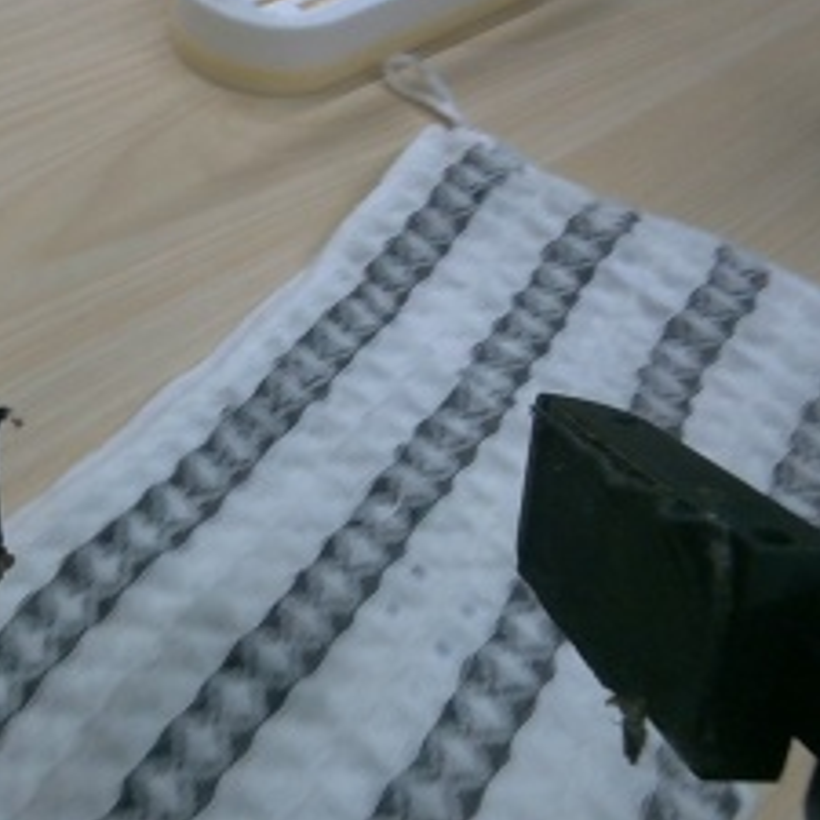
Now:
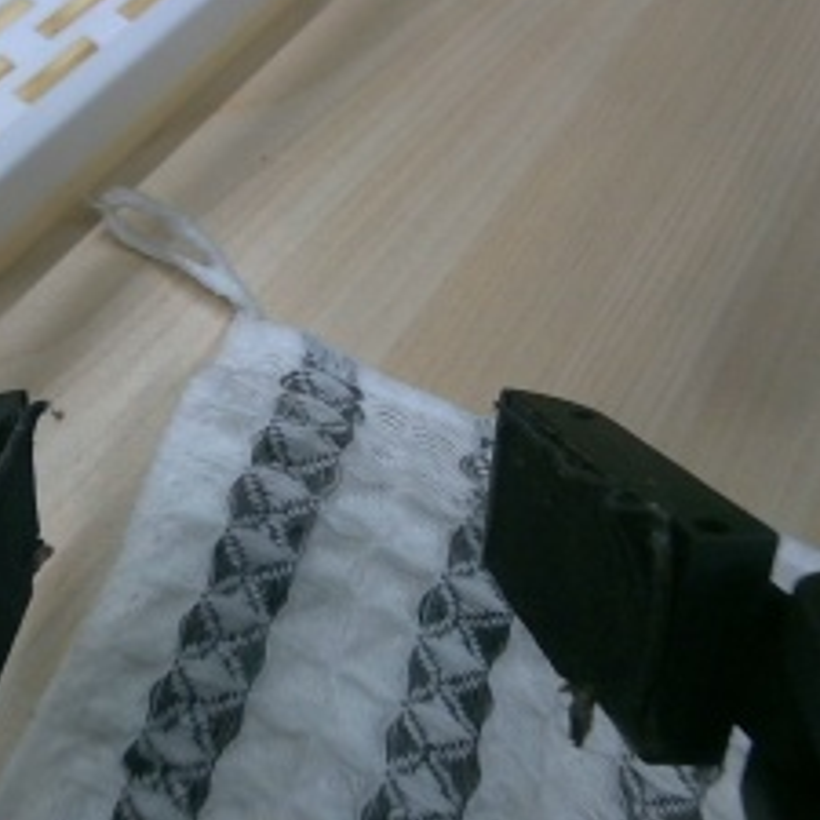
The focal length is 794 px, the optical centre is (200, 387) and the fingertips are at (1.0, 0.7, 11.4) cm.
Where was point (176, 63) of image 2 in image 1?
out of view
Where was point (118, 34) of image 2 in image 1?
out of view
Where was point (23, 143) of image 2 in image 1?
[364, 3]
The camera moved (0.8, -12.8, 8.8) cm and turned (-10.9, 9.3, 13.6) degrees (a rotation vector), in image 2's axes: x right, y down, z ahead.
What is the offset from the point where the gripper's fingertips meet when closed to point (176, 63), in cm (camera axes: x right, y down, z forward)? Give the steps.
Same point in image 1: out of view, so can't triangulate
Depth ≈ 15.9 cm
Right of the camera = (x − centre x) × depth ÷ focal length = (176 − 200) × 15.9 ÷ 794 = -0.5 cm
Down from the camera = (y − centre y) × depth ÷ focal length = (63 − 387) × 15.9 ÷ 794 = -6.5 cm
Offset = (right, down, depth) − fingertips = (-0.5, -6.5, 15.9) − (1.0, 0.7, 11.4) = (-1.5, -7.2, 4.5) cm
Is that point where the fingertips would close? no
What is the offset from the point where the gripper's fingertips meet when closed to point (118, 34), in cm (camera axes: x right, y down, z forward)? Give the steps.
Same point in image 1: out of view, so can't triangulate
Depth ≈ 14.8 cm
Right of the camera = (x − centre x) × depth ÷ focal length = (118 − 200) × 14.8 ÷ 794 = -1.5 cm
Down from the camera = (y − centre y) × depth ÷ focal length = (34 − 387) × 14.8 ÷ 794 = -6.6 cm
Offset = (right, down, depth) − fingertips = (-1.5, -6.6, 14.8) − (1.0, 0.7, 11.4) = (-2.5, -7.3, 3.4) cm
Is that point where the fingertips would close? no
